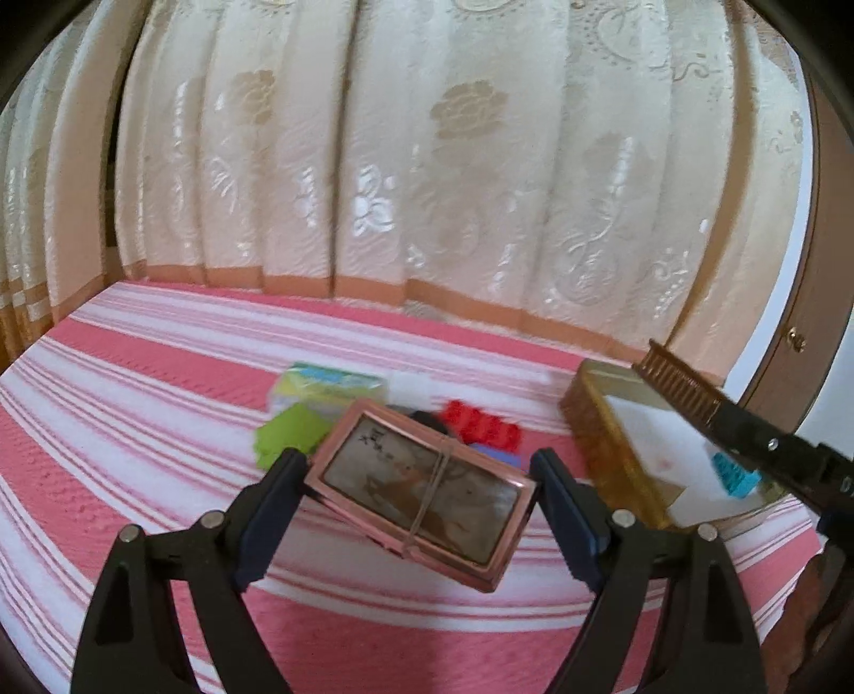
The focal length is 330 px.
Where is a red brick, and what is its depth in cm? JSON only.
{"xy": [483, 427], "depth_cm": 23.3}
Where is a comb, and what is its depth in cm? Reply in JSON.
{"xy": [678, 385], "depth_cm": 13.9}
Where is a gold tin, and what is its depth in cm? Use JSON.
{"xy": [598, 427], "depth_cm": 23.3}
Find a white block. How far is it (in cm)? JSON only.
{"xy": [411, 385], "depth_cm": 25.8}
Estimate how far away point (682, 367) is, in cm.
13.8
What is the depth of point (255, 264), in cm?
37.2
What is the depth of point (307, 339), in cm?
32.0
